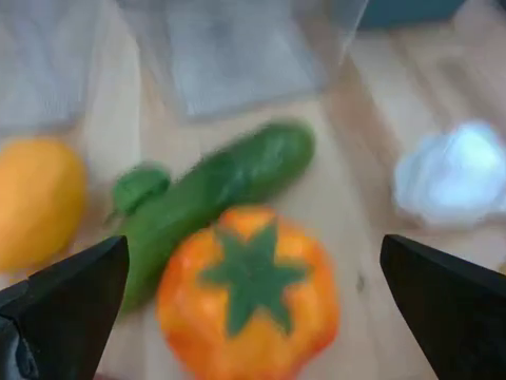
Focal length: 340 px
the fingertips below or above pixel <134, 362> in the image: Above.
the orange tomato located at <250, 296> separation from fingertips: 1.2 inches.
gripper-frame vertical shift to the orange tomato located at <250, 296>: Down by 1.1 inches.
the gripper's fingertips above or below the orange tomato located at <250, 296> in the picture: Above.
